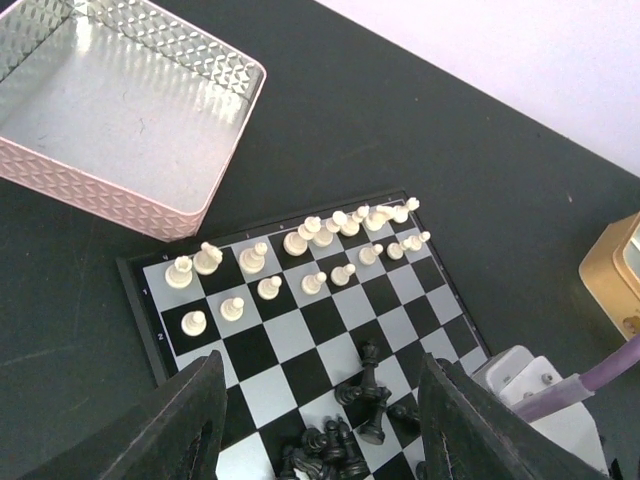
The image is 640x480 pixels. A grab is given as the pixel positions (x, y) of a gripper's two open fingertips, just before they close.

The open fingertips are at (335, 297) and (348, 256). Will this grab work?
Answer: Yes

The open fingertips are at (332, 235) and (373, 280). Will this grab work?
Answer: No

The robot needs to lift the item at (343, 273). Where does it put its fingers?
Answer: [[315, 255], [362, 297]]

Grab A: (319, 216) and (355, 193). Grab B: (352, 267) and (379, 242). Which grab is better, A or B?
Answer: B

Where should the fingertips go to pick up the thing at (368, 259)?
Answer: [[349, 269], [383, 240]]

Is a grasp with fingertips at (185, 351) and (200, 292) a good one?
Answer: Yes

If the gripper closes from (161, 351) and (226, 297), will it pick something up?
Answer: No

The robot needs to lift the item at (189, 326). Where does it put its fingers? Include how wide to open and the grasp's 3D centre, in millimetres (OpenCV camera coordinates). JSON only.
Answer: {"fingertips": [[176, 317], [212, 330]], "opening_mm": 25, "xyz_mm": [-84, 54, 259]}

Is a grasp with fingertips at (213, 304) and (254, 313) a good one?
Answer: Yes

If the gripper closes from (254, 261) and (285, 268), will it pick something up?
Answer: No

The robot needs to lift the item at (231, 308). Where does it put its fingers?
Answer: [[227, 330], [236, 287]]

